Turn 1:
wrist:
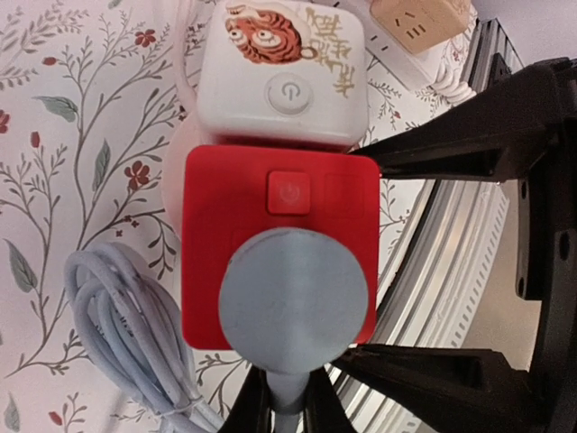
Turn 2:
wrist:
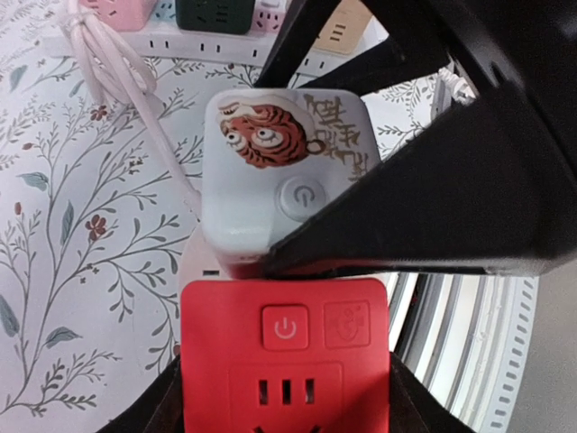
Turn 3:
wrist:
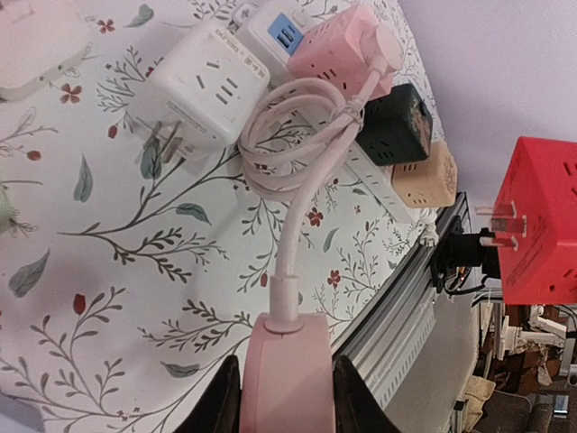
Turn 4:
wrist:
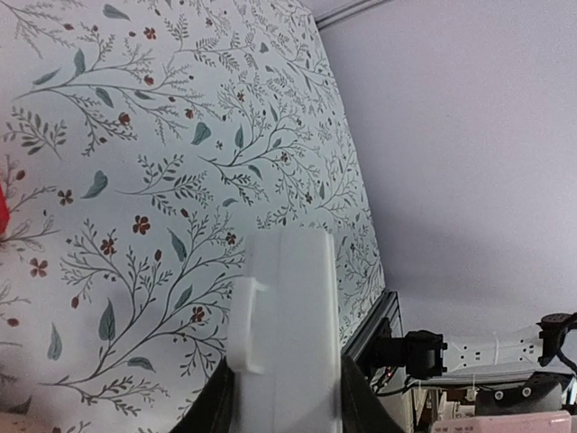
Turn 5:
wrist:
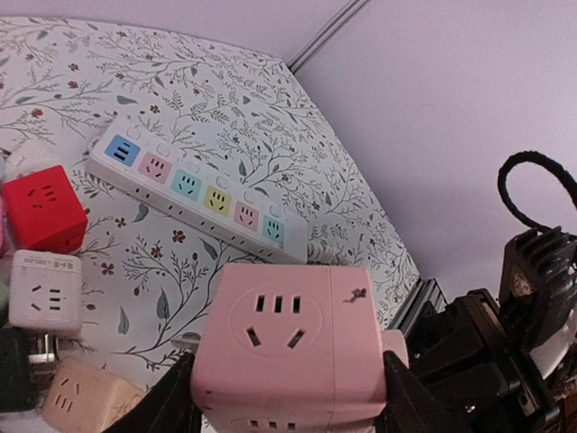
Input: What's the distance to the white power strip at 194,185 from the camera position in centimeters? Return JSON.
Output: {"estimate_cm": 34.6}
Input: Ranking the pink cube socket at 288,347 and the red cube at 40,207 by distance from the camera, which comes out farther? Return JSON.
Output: {"estimate": "red cube"}
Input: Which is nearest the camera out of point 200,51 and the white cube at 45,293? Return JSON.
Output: {"estimate": "white cube at 45,293"}
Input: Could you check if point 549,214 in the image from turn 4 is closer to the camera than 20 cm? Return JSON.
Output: {"estimate": false}
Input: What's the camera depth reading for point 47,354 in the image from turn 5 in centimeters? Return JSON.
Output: {"estimate_cm": 16.4}
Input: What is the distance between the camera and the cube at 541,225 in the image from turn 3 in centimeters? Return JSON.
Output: {"estimate_cm": 8.7}
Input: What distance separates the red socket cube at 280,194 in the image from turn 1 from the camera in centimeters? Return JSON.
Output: {"estimate_cm": 8.4}
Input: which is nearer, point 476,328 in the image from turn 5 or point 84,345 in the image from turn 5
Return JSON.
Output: {"estimate": "point 476,328 in the image from turn 5"}
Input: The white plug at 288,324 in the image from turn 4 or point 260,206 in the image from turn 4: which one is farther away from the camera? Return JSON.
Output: {"estimate": "point 260,206 in the image from turn 4"}
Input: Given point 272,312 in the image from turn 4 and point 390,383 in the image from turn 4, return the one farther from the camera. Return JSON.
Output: {"estimate": "point 390,383 in the image from turn 4"}
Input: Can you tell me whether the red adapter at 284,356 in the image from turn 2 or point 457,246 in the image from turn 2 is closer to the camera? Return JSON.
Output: {"estimate": "point 457,246 in the image from turn 2"}
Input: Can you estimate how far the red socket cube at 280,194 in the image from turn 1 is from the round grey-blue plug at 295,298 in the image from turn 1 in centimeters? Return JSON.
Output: {"estimate_cm": 3.0}
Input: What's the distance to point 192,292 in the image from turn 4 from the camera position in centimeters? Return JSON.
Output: {"estimate_cm": 26.5}
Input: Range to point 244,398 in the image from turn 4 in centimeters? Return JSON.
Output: {"estimate_cm": 7.3}
